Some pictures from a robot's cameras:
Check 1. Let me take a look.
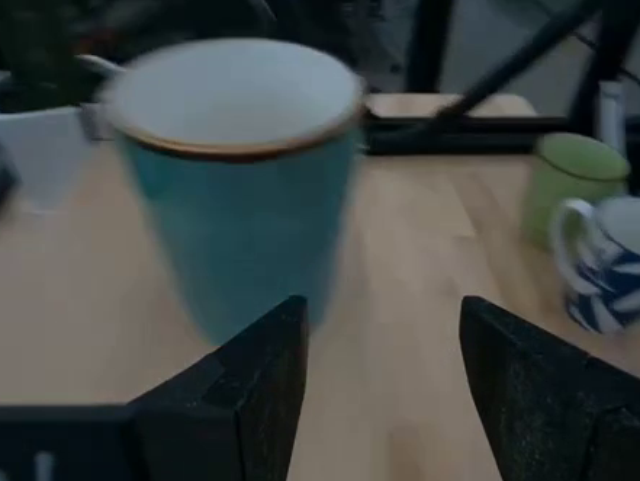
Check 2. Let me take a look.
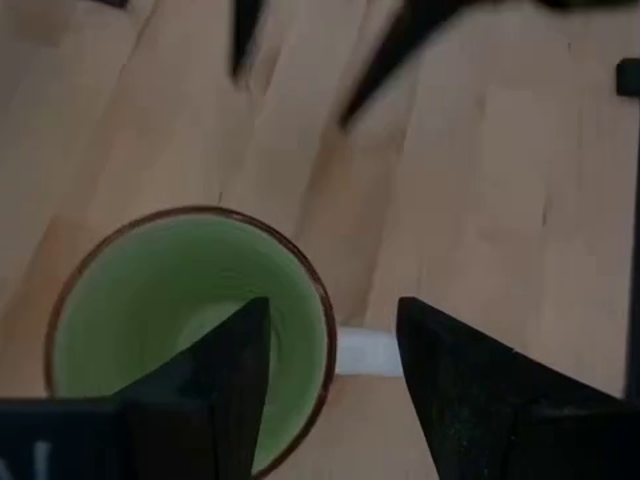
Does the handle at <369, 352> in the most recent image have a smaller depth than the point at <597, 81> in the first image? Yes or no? yes
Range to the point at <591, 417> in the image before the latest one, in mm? 58 millimeters
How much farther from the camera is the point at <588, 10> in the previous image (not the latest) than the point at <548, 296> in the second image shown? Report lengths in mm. 260 millimeters
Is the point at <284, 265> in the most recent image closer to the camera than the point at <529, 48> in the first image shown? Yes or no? yes
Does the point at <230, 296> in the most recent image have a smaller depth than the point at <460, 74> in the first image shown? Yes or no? yes
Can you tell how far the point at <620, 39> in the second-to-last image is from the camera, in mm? 540 millimeters
